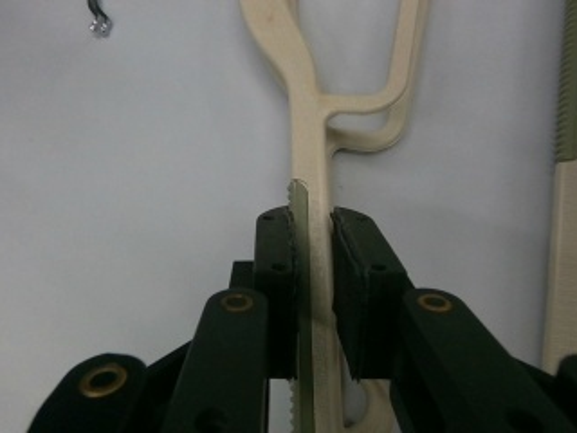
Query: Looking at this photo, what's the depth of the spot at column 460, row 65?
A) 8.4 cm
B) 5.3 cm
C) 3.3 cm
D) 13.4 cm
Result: D
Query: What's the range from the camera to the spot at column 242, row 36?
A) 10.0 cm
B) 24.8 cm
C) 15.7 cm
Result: C
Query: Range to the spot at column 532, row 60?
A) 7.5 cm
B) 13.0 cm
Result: B
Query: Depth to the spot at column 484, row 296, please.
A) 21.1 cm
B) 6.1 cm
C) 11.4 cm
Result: C
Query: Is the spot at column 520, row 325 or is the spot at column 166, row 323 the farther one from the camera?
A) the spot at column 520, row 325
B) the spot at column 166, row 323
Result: B
